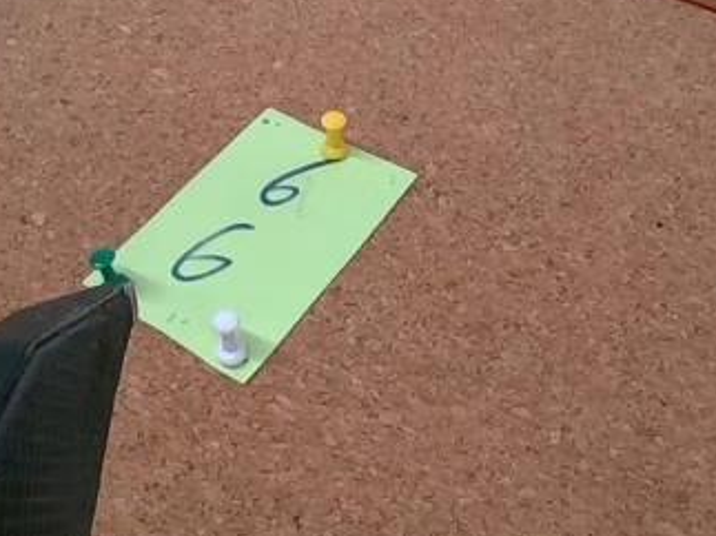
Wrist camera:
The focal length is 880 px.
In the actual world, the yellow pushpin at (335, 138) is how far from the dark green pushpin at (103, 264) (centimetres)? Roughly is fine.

7 cm.

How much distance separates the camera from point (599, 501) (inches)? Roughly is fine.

8 in.

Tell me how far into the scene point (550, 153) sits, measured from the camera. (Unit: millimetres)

248 mm.

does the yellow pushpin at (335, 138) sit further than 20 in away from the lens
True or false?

False.

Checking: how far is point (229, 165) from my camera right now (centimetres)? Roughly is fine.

25 cm.

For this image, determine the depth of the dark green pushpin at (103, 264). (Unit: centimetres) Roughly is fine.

22 cm.

